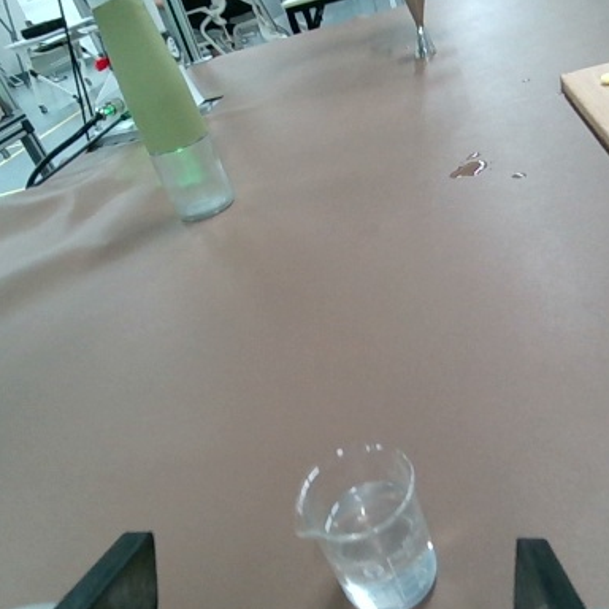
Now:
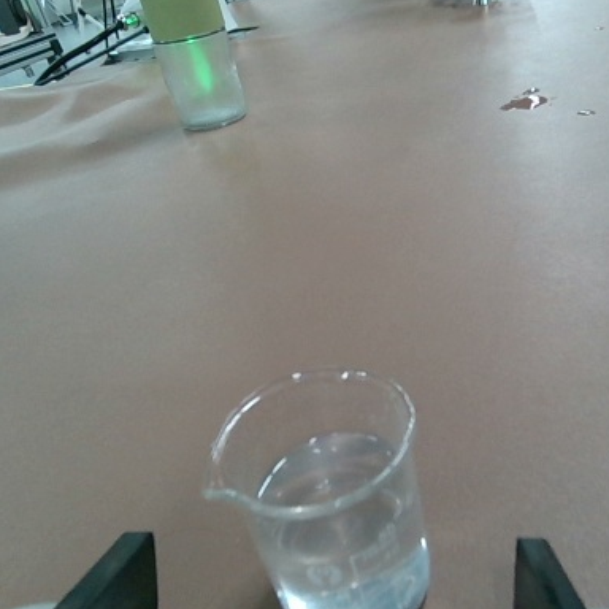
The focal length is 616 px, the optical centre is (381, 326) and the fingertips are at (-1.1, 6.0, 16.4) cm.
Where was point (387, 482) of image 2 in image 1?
[404, 512]
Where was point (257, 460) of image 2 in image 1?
[322, 507]
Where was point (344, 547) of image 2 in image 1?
[381, 553]
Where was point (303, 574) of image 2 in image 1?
[361, 573]
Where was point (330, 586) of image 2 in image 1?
[377, 577]
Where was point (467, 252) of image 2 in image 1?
[437, 320]
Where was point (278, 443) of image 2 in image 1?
[332, 494]
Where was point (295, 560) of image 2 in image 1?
[353, 565]
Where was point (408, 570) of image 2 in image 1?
[422, 562]
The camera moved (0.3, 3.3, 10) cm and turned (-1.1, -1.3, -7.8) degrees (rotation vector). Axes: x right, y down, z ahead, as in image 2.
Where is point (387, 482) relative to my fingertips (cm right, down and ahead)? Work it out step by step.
Same point in image 1: (404, 512)
Lens distortion: small, but the shift is too small to rely on once the turn is undone
Estimated depth: about 14.8 cm
Right of the camera = (x - centre x) * depth / focal length = (387 - 381) * 14.8 / 616 = 0.1 cm
Down from the camera = (y - centre y) * depth / focal length = (482 - 326) * 14.8 / 616 = 3.7 cm
Offset = (right, down, depth) - fingertips = (0.1, 3.7, 14.8) - (-1.1, 6.0, 16.4) = (1.2, -2.3, -1.6) cm
Is that point where the fingertips would close? no
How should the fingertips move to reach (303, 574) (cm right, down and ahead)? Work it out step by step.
Same point in image 1: (361, 573)
Lens distortion: small
Corrected for the turn = (361, 573) rotated by (1.1, 1.3, 7.8) degrees = (343, 555)
Disparity in x = 343 - 303 = 40 px
Pixels from centre = 343 - 381 = -38 px
Depth = (focal length * move right - pixels from centre * move ahead) / disparity = (616 * 0.3 - (-38) * 10) / 40 = (184.8 - (-380)) / 40 = 564.8 / 40 = 14.1 cm
Right of the camera = (x - centre x) * depth / focal length = (303 - 381) * 14.1 / 616 = -1.8 cm
Down from the camera = (y - centre y) * depth / focal length = (574 - 326) * 14.1 / 616 = 5.7 cm
Offset = (right, down, depth) - fingertips = (-1.8, 5.7, 14.1) - (-1.1, 6.0, 16.4) = (-0.7, -0.3, -2.3) cm
Is that point where the fingertips would close? yes
